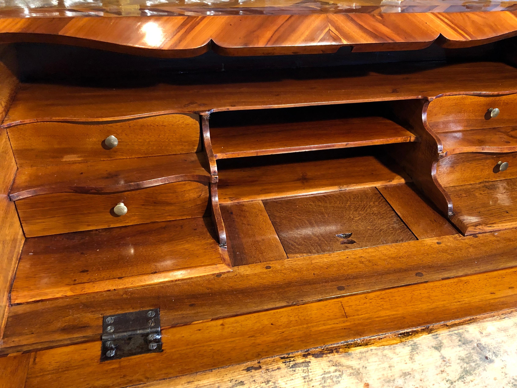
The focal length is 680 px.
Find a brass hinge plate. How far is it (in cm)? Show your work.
Location: (130, 334)
Opposite edges: (100, 344), (159, 325)
Size in pixels = √((159 − 100)² + (344 − 325)²) = 62 px
Real size ≈ 6.6 cm
Depth = focal length × real size ÷ size in pixels = 680 × 6.6 ÷ 62 = 72.4 cm
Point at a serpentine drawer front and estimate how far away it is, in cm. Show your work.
Location: (104, 140)
Opposite edges: (12, 145), (198, 132)
Size in pixels = √((198 − 12)² + (145 − 132)²) = 186 px
Real size ≈ 22.2 cm
Depth = focal length × real size ÷ size in pixels = 680 × 22.2 ÷ 186 = 81.2 cm
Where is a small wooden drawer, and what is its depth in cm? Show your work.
Location: (104, 205)
Opposite edges: (21, 218), (207, 198)
Size in pixels = √((207 − 21)² + (218 − 198)²) = 187 px
Real size ≈ 22.6 cm
Depth = focal length × real size ÷ size in pixels = 680 × 22.6 ÷ 187 = 82.2 cm
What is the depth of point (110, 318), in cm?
73.2
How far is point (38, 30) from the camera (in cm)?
71.1
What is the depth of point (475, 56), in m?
1.081
